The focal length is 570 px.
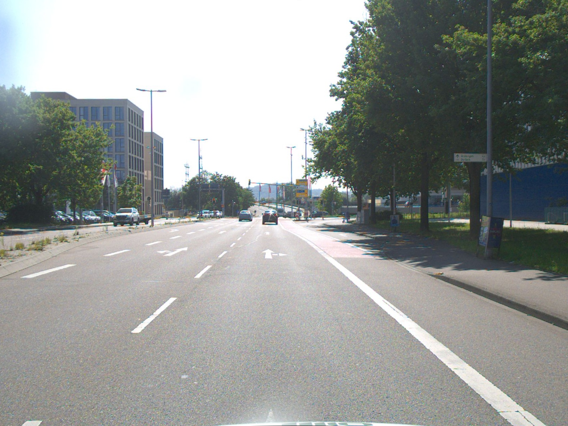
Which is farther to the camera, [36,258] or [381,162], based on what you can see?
[381,162]

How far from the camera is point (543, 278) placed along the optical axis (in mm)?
12041

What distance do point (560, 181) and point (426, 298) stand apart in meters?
43.5

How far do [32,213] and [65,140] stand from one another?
40.8ft

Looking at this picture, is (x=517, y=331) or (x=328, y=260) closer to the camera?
(x=517, y=331)

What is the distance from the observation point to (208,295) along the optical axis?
10.5 metres

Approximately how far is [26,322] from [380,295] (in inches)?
235

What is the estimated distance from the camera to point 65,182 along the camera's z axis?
55.6 metres

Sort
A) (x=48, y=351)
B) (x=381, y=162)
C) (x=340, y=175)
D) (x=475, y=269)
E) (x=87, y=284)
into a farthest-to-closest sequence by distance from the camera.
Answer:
(x=340, y=175) → (x=381, y=162) → (x=475, y=269) → (x=87, y=284) → (x=48, y=351)

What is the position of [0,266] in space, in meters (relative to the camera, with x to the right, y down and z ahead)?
(-6.55, 1.18, 13.41)

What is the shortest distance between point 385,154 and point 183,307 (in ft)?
99.9

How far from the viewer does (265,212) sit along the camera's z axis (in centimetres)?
6811

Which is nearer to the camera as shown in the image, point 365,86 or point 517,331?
point 517,331

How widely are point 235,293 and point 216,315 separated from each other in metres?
2.30

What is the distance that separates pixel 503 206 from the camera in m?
60.2

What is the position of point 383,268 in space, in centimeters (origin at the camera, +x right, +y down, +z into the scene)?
(276, 147, 1586)

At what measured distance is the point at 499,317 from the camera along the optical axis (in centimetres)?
840

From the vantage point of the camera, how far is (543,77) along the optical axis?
1736cm

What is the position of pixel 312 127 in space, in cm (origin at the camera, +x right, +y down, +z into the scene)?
(357, -1005, 7037)

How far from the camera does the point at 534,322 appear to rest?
26.2ft

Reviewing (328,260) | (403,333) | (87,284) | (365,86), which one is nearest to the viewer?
(403,333)

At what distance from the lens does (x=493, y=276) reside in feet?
41.3

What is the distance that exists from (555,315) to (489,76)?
1304 cm
